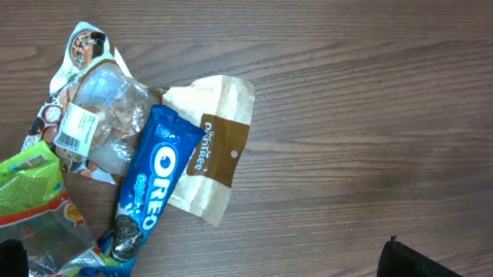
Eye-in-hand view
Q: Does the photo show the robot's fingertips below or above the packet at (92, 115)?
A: In the photo, the robot's fingertips are below the packet at (92, 115).
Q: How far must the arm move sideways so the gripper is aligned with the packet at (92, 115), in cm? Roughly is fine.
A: Something like 10 cm left.
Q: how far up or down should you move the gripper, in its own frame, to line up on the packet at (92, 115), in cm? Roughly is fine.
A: You'd move 5 cm down.
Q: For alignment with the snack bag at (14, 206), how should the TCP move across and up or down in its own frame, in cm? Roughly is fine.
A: You'd move 17 cm left and 12 cm down.
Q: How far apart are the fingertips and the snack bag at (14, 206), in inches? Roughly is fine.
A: About 11 in.
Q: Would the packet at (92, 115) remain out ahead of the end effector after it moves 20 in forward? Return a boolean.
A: false
